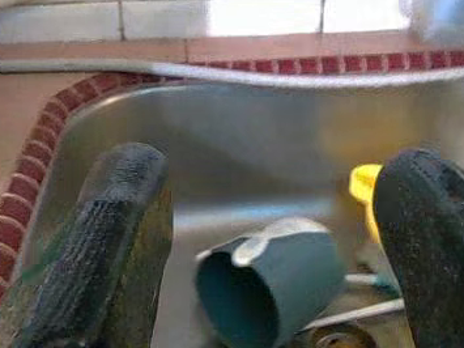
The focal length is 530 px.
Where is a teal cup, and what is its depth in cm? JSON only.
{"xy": [271, 291], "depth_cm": 34.5}
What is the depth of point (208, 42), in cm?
49.8
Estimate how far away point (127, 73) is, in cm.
43.6
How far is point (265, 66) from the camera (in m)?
0.454
